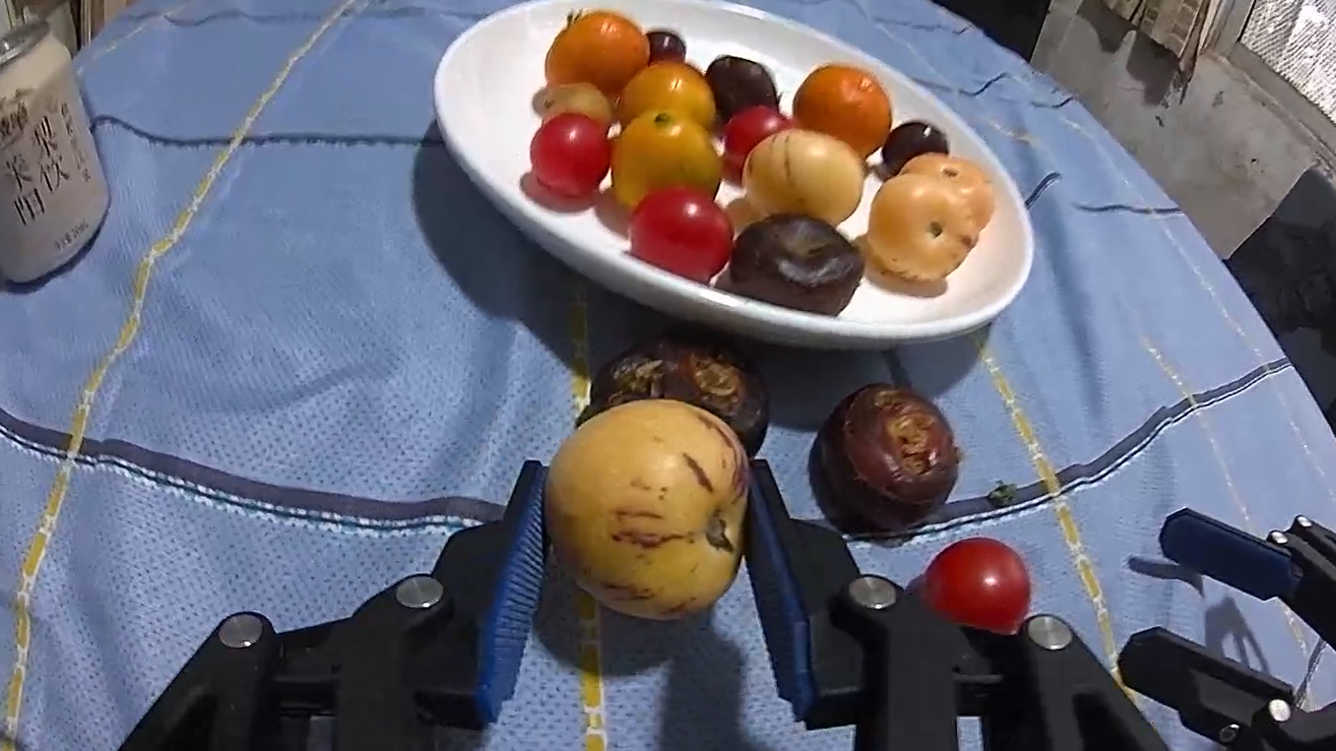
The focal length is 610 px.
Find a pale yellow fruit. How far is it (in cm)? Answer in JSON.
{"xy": [643, 500], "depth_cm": 9.5}
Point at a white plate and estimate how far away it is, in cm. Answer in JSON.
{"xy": [490, 74], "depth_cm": 23.2}
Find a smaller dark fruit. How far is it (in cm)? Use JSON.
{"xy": [911, 141], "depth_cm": 24.7}
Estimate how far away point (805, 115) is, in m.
0.251
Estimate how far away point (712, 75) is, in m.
0.245
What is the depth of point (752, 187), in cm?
20.2
